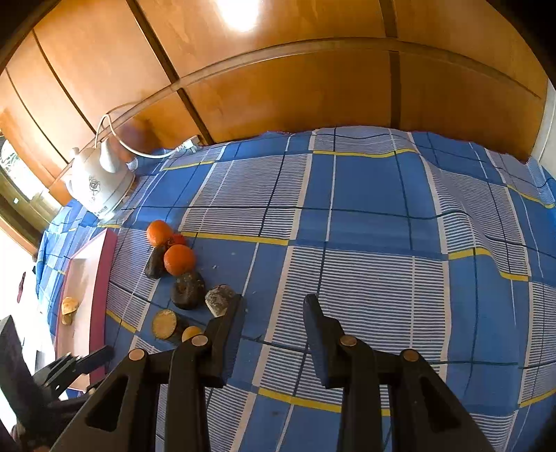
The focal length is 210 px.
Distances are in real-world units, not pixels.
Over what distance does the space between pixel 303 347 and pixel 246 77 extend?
0.395 meters

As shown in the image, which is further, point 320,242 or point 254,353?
point 320,242

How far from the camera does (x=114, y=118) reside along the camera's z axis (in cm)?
37.2

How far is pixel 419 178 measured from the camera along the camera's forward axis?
211mm

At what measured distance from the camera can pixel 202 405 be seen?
0.048 m

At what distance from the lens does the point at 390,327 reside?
0.520ft

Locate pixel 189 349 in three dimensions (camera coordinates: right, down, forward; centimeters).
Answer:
(-3.2, 4.0, 6.9)

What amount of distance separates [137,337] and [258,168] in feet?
0.976

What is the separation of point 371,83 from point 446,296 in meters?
0.316

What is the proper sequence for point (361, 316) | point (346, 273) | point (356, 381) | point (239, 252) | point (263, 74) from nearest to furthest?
point (356, 381) < point (361, 316) < point (346, 273) < point (239, 252) < point (263, 74)

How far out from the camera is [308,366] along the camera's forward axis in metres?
0.161

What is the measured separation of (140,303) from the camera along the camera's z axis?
0.243 meters

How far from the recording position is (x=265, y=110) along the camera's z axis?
0.336 meters

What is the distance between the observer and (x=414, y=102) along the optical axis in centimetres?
23.9

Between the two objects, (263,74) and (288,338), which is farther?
(263,74)

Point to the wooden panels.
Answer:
[243,17]

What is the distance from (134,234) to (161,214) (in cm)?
6.5

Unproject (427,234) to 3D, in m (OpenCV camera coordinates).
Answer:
(0.166, -0.009, 0.187)
